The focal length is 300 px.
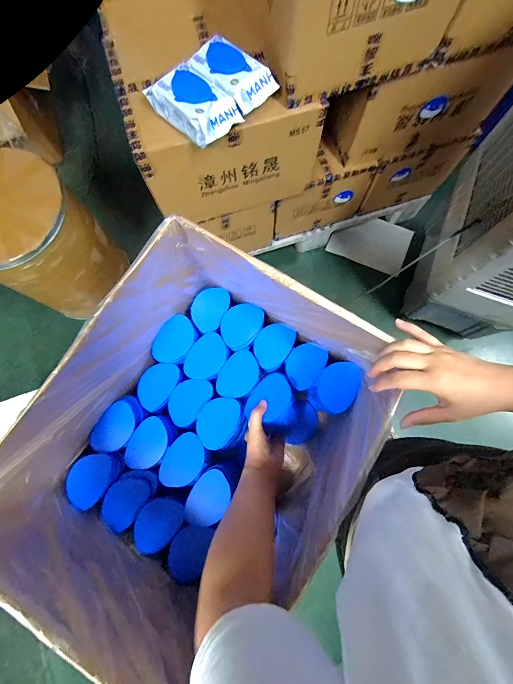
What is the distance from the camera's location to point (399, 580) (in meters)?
0.190

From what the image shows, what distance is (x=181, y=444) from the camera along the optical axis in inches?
21.02

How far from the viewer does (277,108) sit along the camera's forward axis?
72.2cm

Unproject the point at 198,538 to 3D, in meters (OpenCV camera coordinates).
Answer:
(-0.098, 0.336, 0.511)

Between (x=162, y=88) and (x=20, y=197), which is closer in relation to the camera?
(x=162, y=88)

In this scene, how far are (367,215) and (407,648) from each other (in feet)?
4.735

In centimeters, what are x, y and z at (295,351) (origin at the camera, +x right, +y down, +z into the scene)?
(7.6, 1.9, 58.6)

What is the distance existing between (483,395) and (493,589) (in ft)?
0.710

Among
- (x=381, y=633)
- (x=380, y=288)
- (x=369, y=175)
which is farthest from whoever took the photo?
(x=380, y=288)

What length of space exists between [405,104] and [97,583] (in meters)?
1.274

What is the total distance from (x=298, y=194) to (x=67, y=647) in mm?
1180

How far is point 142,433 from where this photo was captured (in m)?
0.586

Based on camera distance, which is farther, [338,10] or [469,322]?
[469,322]

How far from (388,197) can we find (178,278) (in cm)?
121.1

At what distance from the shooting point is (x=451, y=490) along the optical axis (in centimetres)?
21.9

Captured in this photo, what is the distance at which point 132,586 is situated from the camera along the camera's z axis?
427 millimetres

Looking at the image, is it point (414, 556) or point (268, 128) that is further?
point (268, 128)

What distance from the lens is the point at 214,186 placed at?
2.794ft

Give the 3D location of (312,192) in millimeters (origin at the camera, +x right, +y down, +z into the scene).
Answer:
(202, -537, 1072)

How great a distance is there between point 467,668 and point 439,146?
138.4cm

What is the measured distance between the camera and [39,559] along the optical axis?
38.7cm

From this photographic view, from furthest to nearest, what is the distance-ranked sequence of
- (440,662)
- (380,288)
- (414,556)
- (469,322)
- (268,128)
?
(380,288)
(469,322)
(268,128)
(414,556)
(440,662)

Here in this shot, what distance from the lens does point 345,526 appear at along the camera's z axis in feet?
1.050
